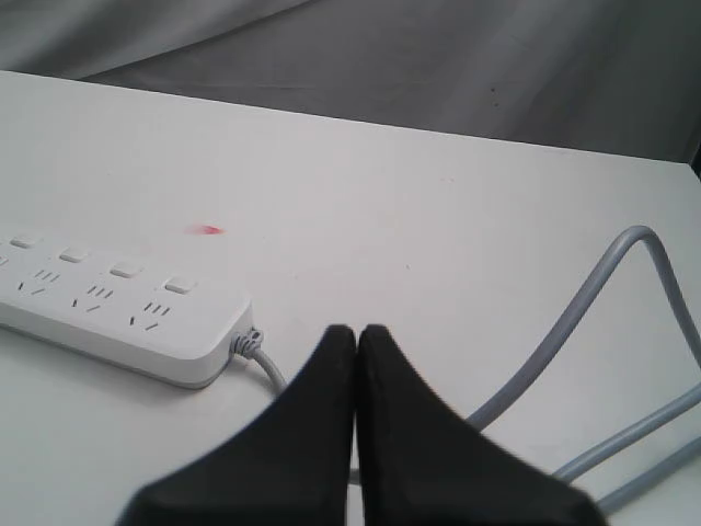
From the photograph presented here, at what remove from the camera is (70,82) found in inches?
28.76

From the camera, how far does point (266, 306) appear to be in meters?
0.39

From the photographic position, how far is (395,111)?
48.88 inches

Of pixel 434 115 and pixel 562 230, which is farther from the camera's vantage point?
pixel 434 115

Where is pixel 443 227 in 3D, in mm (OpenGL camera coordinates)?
(86, 11, -498)

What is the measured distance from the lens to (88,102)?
0.68 meters

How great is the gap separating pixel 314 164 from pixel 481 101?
29.37 inches

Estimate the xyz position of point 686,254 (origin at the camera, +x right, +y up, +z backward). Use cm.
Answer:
(30.2, -1.4, -48.8)

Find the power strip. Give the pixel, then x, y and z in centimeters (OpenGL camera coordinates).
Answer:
(121,319), at (-13.9, -4.9, -33.1)

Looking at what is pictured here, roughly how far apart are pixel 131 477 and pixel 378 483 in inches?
10.25

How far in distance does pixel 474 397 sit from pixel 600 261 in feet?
0.63

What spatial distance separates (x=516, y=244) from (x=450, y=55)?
79.6 centimetres

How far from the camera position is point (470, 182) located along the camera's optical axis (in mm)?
574

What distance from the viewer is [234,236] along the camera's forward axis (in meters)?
0.46

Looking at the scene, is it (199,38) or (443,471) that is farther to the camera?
(199,38)

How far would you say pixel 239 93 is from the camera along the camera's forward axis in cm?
126.8

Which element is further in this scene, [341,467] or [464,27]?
[464,27]

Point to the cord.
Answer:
(569, 319)

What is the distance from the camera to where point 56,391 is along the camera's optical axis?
1.052 ft
